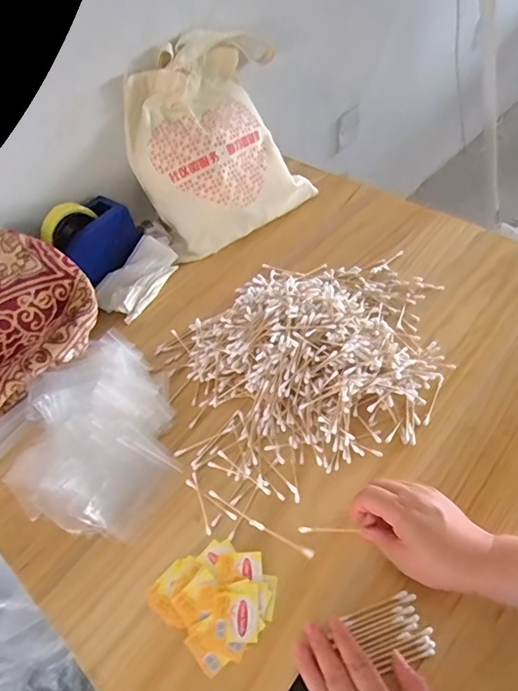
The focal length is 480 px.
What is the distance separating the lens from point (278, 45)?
1370 millimetres

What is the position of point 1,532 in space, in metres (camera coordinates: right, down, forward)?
(-0.279, 0.203, 0.519)

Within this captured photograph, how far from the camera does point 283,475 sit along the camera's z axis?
52.7 cm

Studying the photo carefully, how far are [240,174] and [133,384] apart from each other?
371 millimetres

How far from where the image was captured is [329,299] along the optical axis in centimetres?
60.8

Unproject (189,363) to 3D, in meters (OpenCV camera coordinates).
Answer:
(-0.092, 0.024, 0.631)

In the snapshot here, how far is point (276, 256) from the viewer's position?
2.597 ft

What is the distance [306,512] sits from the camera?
0.50 meters

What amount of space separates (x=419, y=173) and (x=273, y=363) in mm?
1289

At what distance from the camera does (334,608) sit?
1.469 feet

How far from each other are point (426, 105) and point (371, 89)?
0.560 feet

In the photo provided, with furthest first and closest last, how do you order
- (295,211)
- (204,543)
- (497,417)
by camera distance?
(295,211), (497,417), (204,543)

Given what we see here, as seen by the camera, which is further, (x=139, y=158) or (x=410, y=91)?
(x=410, y=91)

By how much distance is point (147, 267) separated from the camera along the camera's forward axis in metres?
0.74

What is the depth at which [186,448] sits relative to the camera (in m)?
0.56

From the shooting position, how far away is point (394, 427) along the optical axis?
548 millimetres

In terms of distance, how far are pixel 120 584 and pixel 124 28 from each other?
1498 millimetres

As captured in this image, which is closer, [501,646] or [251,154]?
[501,646]

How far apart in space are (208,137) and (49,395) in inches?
16.91

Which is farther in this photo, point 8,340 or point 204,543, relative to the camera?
point 8,340

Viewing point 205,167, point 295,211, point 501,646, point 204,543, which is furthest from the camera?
point 295,211

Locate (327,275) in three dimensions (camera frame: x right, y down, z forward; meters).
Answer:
(0.098, -0.101, 0.692)

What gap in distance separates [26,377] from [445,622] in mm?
521
